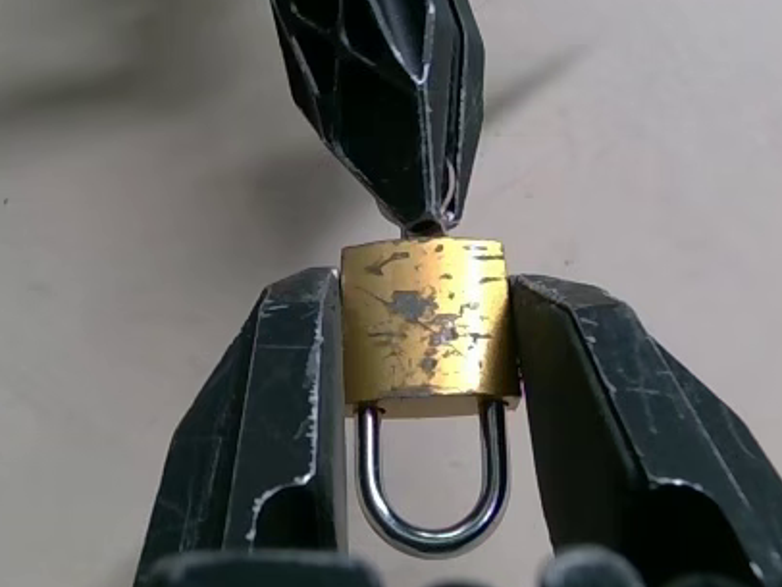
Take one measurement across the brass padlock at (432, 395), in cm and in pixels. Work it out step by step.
Real size ≈ 4.0 cm
Endpoints: (421, 240), (444, 555)
Size in pixels = sqrt((444 - 421)^2 + (555 - 240)^2) = 316 px
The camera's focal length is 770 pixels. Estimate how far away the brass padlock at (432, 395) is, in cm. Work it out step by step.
Distance from the camera = focal length * real size / size in pixels = 770 * 4.0 / 316 = 9.7 cm
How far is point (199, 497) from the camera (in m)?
0.062
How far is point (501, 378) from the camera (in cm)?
9.6
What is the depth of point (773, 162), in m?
0.310
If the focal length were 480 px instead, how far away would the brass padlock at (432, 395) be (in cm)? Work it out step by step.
Distance from the camera = focal length * real size / size in pixels = 480 * 4.0 / 316 = 6.1 cm
